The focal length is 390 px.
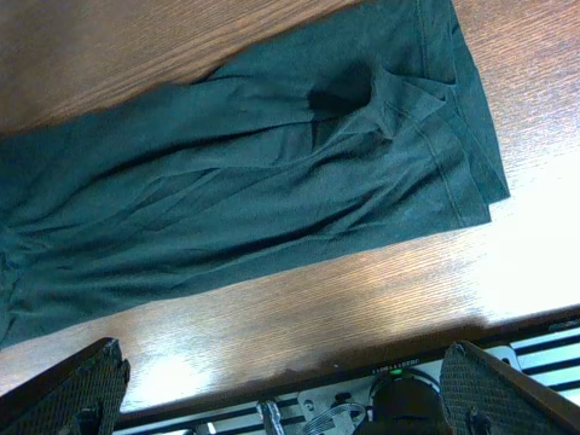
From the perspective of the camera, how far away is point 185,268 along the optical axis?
1.311ft

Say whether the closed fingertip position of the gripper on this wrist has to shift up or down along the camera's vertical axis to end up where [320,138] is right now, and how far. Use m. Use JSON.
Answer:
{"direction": "up", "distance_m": 0.100}

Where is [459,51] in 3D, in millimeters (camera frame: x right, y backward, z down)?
(138, -320, -136)

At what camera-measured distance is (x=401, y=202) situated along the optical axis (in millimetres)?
343

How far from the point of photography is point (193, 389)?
1.451 ft

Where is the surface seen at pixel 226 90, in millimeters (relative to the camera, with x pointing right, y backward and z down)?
(-58, -356, -116)

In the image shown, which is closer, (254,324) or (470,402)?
(470,402)

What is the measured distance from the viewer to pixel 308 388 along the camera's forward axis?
38.3 centimetres

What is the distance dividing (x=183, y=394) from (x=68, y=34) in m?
0.409

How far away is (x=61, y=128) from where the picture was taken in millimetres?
410

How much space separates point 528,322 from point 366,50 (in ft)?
0.914

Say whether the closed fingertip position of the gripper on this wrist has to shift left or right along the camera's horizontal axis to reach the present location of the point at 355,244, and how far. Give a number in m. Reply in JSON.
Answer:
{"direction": "right", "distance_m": 0.061}

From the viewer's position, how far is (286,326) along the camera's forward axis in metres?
0.403

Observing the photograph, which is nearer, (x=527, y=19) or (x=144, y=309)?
(x=527, y=19)

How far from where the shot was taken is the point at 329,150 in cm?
35.4

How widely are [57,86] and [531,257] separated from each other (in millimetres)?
493

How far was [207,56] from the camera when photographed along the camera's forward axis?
1.210 feet

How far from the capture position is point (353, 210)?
35.4cm

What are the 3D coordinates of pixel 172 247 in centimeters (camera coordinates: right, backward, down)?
(-12.1, -40.2, 3.0)

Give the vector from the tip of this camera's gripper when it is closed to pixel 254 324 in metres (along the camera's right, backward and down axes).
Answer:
(-0.036, -0.316, 0.077)

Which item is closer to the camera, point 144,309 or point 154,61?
point 154,61

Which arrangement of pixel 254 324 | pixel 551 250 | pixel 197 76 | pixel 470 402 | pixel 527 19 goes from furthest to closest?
pixel 254 324, pixel 197 76, pixel 551 250, pixel 527 19, pixel 470 402

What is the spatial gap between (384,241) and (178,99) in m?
0.231

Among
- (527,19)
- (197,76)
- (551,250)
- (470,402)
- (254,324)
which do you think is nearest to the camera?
(470,402)

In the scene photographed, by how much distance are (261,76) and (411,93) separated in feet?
0.442

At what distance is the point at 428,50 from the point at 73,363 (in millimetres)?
329

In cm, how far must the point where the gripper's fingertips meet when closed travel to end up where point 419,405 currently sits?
27.1
